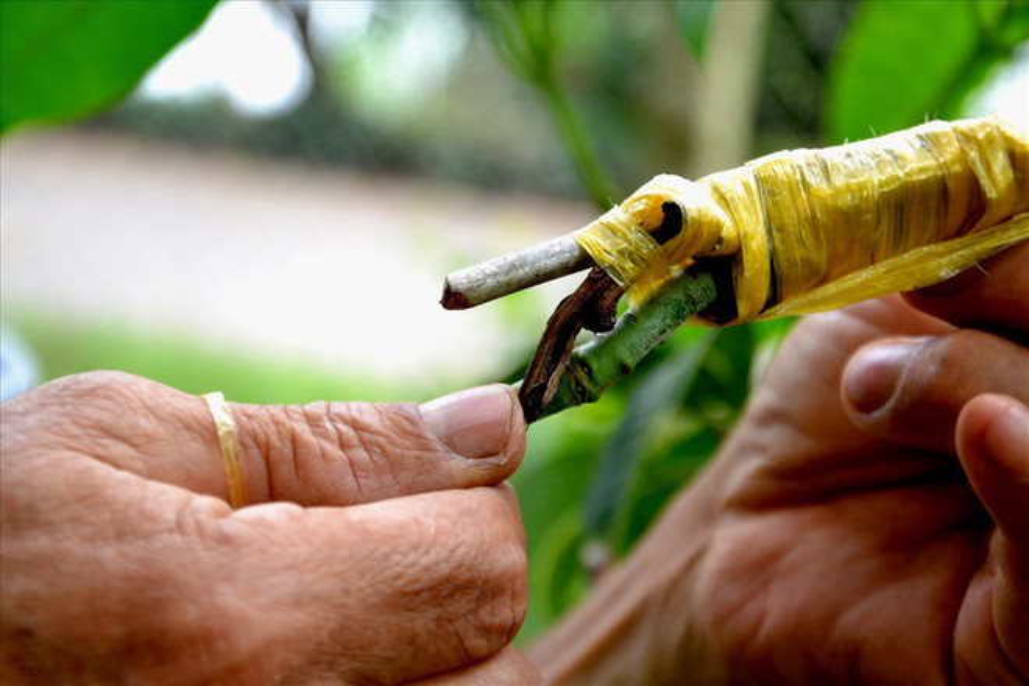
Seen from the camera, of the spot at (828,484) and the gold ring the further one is the spot at (828,484).
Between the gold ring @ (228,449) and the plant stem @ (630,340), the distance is 7.1 cm.
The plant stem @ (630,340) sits 29.6 cm from the camera.
